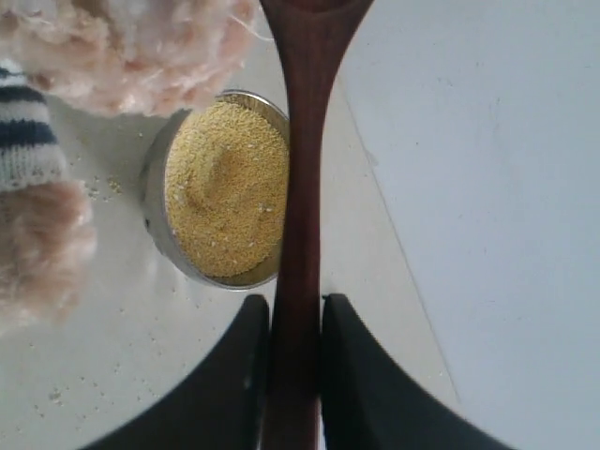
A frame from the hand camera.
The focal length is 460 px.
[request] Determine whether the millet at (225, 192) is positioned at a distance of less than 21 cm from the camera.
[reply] No.
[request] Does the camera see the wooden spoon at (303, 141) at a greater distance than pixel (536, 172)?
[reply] No.
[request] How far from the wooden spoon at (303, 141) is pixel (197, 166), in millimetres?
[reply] Approximately 226 mm.
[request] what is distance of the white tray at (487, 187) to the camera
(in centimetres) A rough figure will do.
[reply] Approximately 48 cm.
